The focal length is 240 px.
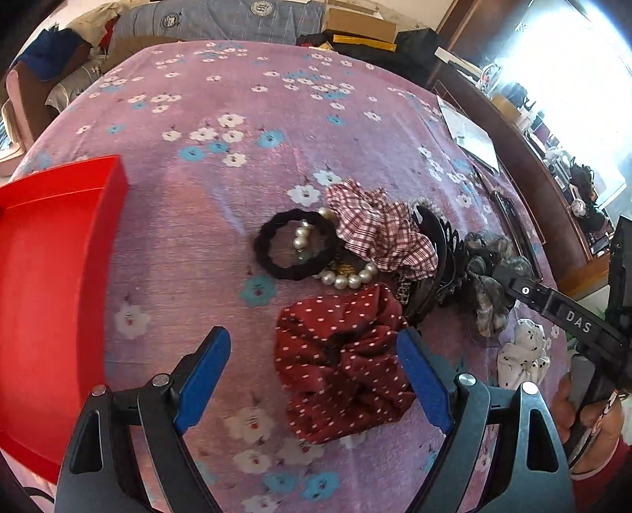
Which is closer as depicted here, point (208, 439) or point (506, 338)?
point (208, 439)

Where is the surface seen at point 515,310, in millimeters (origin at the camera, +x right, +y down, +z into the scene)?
(249, 58, 221)

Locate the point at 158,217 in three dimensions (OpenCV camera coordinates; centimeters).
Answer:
(-11.7, -3.5, 15.3)

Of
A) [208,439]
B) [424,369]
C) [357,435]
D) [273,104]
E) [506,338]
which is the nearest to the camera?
[424,369]

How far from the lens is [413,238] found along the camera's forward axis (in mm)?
155

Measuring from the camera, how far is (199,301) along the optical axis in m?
0.139

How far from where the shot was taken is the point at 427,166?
0.279m

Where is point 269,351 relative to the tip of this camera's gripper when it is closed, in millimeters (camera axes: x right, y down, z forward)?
(-27, 18, 8)

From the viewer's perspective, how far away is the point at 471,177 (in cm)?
31.4

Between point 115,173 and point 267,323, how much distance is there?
158 millimetres

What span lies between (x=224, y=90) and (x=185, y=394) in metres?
0.339

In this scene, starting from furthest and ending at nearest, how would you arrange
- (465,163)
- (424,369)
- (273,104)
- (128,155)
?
1. (465,163)
2. (273,104)
3. (128,155)
4. (424,369)

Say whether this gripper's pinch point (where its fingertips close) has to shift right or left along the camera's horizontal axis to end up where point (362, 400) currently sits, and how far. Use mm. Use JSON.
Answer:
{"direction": "right", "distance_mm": 26}

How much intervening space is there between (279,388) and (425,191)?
250mm

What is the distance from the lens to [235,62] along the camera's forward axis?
0.297m

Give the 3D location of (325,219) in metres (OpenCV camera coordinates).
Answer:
(0.008, -0.032, 0.175)

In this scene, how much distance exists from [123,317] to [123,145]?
181mm

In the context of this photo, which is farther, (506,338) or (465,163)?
(465,163)

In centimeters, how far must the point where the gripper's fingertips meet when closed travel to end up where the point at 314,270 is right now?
4.1

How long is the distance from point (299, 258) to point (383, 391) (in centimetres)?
10.2

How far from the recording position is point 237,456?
10.3cm

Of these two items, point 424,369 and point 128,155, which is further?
point 128,155

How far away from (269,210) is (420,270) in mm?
119

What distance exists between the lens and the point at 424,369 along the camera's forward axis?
0.077 m

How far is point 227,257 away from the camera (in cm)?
15.6

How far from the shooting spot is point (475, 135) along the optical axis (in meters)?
0.402

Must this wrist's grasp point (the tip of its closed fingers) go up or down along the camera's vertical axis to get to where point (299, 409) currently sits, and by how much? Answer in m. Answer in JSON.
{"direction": "down", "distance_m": 0.045}
